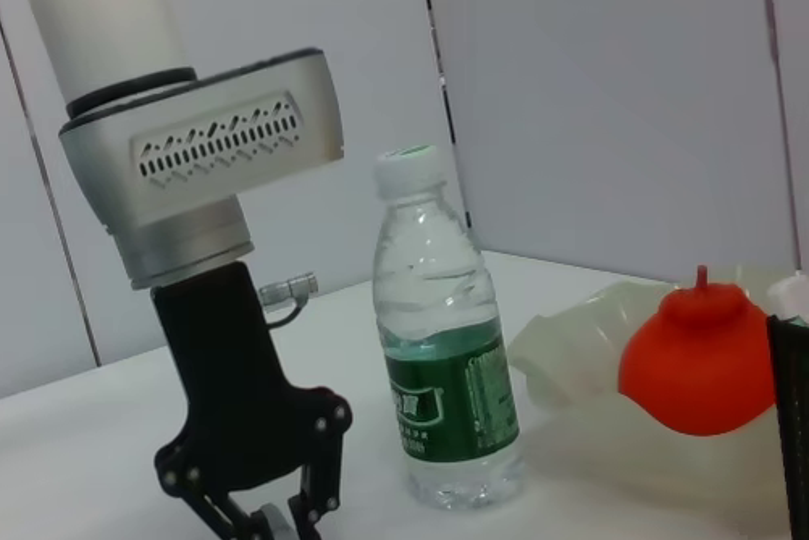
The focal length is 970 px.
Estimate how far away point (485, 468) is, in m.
0.48
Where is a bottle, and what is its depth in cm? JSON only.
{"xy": [446, 356], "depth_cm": 46.9}
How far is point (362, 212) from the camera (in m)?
0.98
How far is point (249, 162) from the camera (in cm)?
37.2
